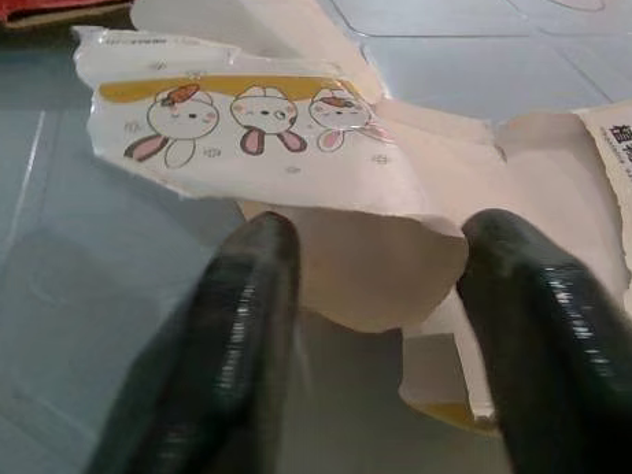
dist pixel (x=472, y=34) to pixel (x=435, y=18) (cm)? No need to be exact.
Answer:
2
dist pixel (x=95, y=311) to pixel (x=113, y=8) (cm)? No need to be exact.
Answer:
11
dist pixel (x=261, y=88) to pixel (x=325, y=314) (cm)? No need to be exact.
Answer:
6
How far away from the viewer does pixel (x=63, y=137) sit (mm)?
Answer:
159
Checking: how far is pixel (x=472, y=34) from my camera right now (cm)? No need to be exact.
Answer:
26
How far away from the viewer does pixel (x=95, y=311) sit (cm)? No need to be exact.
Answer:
12
